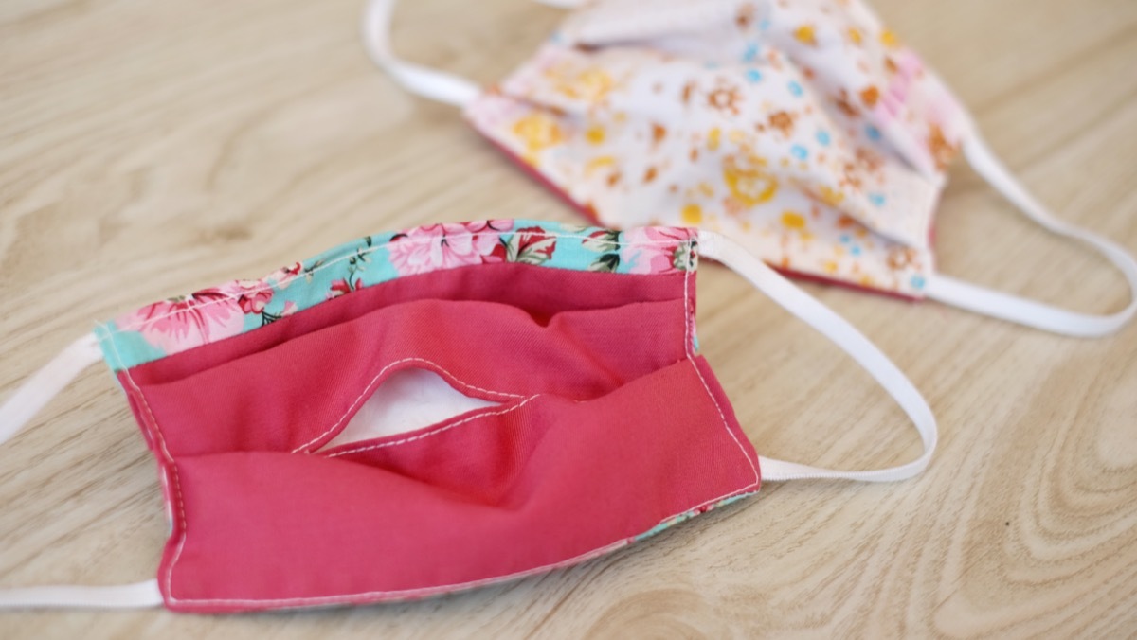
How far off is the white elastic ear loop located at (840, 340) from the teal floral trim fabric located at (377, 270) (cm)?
The direct distance between the teal floral trim fabric located at (377, 270) and the white elastic ear loop located at (840, 340) works out to 14.8 centimetres.
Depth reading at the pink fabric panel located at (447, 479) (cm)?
From the look of it, the pink fabric panel located at (447, 479) is 39.1 centimetres from the camera.
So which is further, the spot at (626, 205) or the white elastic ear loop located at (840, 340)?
Between the spot at (626, 205) and the white elastic ear loop located at (840, 340), the more distant from the lens is the spot at (626, 205).
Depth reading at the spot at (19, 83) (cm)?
The spot at (19, 83) appears at a camera distance of 52.9 centimetres.
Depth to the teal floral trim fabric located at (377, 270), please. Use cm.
Along the camera's viewing axis, the teal floral trim fabric located at (377, 270) is 41.1 centimetres out.
